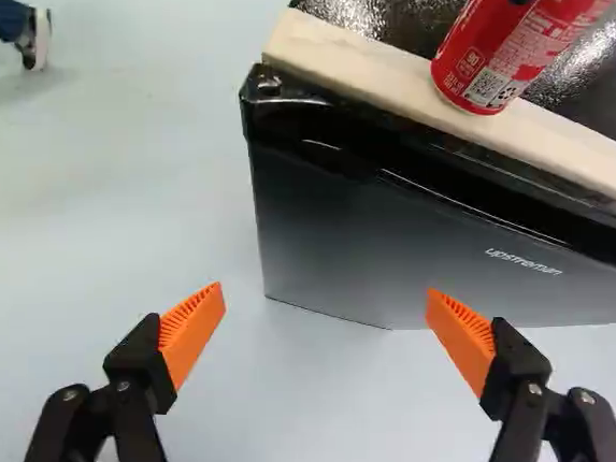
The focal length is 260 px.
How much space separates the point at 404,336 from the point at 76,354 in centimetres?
97.3

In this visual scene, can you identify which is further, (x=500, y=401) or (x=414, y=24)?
(x=414, y=24)

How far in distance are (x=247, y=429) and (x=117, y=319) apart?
480 millimetres

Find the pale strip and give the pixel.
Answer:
[349, 54]

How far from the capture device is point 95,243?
83.2 centimetres

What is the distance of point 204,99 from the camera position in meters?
1.109

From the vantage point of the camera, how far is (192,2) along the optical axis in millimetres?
1324

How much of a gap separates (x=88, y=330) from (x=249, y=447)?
21.63 inches

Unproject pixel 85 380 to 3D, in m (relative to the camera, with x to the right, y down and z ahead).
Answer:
(-0.582, 0.393, 0.696)

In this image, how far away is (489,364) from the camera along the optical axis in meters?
0.106

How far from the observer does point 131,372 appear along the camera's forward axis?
0.110m

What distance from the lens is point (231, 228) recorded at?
91.6 centimetres

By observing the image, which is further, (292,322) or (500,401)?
(292,322)

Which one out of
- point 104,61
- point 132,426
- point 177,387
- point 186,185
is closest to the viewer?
point 132,426

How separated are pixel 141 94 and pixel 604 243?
1.373 meters

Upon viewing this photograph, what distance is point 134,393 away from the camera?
0.341ft

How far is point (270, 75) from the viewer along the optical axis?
0.540 ft

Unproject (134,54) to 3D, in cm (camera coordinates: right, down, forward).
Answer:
(-73.0, -75.0, 114.2)
